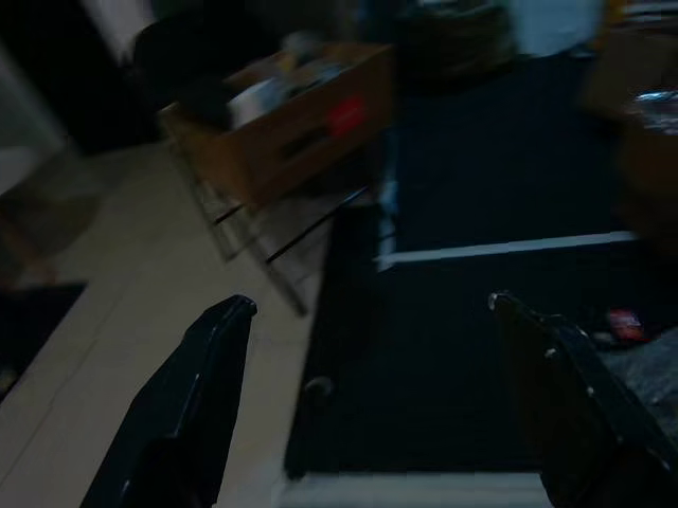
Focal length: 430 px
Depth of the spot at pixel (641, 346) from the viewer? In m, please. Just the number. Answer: 0.845
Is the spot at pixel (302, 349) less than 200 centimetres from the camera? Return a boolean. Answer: True
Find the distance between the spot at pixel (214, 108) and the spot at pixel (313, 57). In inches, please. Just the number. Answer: 9.8
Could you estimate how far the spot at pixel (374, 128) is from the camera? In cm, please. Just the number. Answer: 99.9
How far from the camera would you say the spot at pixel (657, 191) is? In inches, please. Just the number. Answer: 36.4
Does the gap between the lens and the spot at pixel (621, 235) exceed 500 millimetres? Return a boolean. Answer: True
